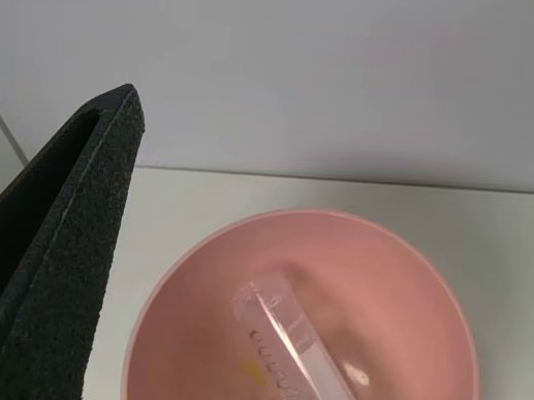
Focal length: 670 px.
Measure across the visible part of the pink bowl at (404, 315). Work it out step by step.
Physical span ~ 14.9 cm
Edges: (129, 346), (474, 346)
Span in the image = 474 - 129 = 345 px
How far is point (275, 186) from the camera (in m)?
0.420
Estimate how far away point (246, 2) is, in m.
0.303
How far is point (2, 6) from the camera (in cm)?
30.6
